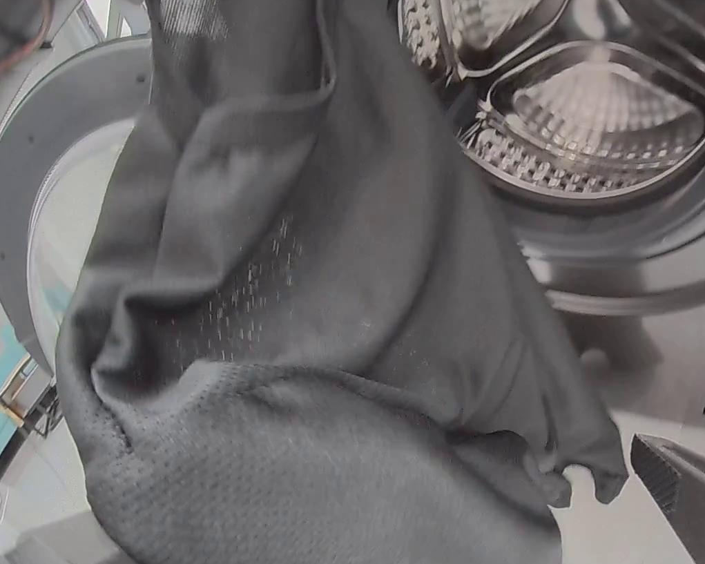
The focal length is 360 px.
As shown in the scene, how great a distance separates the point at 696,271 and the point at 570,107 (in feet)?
1.144

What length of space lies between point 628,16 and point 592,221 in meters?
0.279

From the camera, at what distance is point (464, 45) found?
475 millimetres

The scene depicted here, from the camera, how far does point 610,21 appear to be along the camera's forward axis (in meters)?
0.290

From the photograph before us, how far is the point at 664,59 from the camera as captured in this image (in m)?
0.273

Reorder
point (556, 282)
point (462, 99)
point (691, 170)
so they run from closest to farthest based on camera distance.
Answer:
1. point (691, 170)
2. point (556, 282)
3. point (462, 99)

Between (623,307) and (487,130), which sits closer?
(623,307)

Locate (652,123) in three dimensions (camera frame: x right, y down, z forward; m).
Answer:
(0.391, -0.216, 0.341)

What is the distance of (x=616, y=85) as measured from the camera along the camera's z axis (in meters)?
0.346

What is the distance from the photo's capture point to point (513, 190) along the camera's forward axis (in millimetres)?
341

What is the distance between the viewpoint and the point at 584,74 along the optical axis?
36.9cm

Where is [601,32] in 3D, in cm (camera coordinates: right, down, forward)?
(28.9, -31.4, 30.7)

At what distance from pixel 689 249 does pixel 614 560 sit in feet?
1.211

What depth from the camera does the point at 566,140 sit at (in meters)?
0.452

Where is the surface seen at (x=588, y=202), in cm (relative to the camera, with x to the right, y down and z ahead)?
(22.1, -7.5, 28.5)

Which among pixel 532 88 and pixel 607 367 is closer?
pixel 607 367

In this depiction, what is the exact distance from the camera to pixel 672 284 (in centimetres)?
20.9

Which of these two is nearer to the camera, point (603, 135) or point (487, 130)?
point (603, 135)

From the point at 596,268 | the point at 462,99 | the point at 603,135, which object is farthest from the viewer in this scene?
the point at 462,99

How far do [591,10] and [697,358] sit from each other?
42.3 centimetres

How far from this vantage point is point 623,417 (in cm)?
38.3

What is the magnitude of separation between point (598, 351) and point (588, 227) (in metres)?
0.155

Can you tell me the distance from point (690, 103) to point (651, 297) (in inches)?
11.85
